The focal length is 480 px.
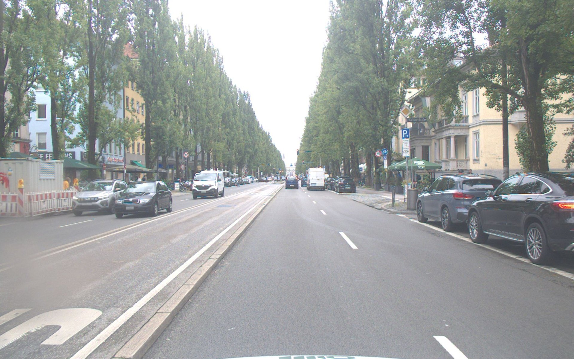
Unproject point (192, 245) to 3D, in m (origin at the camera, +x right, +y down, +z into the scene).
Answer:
(-2.10, 1.39, 10.27)

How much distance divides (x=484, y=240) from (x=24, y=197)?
1750 cm

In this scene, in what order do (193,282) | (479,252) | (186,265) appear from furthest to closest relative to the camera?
(479,252), (186,265), (193,282)

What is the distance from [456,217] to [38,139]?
4935 cm

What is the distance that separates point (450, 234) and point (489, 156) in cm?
3009

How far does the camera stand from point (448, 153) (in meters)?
49.6

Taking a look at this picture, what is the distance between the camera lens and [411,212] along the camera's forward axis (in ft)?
66.3

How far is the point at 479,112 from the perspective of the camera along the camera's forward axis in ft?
137

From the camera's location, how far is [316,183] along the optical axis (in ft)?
182

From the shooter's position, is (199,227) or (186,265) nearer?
(186,265)

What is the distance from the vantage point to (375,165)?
5586 cm

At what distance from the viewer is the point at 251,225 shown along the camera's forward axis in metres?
15.1

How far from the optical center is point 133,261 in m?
8.16

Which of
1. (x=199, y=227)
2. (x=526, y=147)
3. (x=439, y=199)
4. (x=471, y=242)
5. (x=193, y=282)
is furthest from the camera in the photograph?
(x=526, y=147)

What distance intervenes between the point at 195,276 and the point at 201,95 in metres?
72.1

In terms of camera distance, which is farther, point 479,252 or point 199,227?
point 199,227

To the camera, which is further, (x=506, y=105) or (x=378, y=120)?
(x=378, y=120)

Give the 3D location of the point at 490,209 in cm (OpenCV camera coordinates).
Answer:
(446, 70, 1082)

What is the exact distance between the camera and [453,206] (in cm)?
1362

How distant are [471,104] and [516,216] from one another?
119 ft

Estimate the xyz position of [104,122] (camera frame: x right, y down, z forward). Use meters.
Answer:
(-15.31, -4.23, 39.49)

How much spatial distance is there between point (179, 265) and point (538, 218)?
6.59 meters

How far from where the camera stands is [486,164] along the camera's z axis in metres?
40.4
